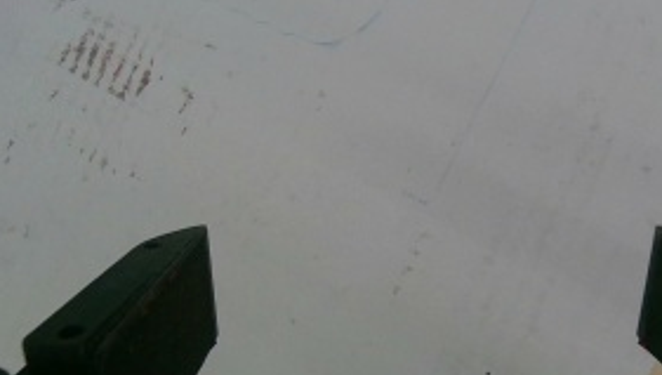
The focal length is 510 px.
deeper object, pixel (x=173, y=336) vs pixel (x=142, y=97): pixel (x=142, y=97)
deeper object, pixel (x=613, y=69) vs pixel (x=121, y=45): pixel (x=121, y=45)
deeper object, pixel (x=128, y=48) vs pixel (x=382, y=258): pixel (x=128, y=48)
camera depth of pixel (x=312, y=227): 27.1 cm
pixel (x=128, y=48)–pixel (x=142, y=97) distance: 3.5 cm
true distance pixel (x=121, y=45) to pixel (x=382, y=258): 21.4 cm
